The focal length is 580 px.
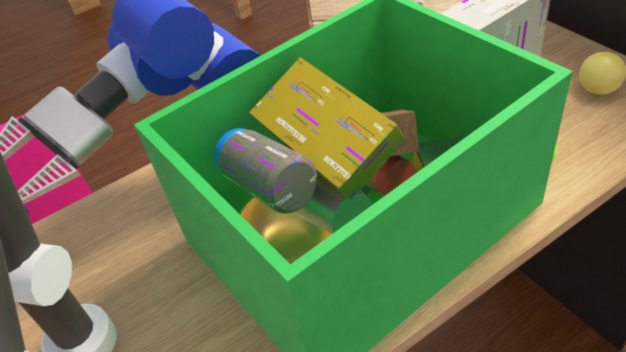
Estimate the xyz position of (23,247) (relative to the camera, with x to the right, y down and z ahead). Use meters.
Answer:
(-0.290, 0.072, 0.585)

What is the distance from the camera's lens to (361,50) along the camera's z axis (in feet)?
2.771

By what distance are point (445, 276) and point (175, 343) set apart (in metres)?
0.343

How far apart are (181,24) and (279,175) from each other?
0.724ft

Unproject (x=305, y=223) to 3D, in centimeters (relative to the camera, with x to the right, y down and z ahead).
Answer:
(-1.0, 6.7, 81.9)

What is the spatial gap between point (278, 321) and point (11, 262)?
0.276 metres

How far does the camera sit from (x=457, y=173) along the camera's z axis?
1.953 ft

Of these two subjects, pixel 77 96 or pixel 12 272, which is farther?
pixel 77 96

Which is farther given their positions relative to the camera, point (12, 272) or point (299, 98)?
point (299, 98)

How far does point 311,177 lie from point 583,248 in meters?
1.017

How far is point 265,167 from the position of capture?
636 millimetres

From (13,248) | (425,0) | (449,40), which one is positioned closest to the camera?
(13,248)

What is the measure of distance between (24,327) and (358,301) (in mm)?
462

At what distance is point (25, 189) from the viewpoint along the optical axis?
705 mm

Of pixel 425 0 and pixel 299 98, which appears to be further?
pixel 425 0

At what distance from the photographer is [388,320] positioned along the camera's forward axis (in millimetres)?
674

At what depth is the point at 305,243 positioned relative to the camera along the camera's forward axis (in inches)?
31.34

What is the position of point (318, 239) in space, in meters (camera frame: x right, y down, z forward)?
(0.007, 0.086, 0.797)

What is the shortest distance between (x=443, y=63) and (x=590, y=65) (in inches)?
11.10

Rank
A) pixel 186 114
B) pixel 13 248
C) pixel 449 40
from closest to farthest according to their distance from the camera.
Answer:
pixel 13 248
pixel 186 114
pixel 449 40

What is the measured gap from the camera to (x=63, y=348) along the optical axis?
69.3 cm

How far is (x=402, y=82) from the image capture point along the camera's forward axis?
0.892 meters

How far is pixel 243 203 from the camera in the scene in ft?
2.792
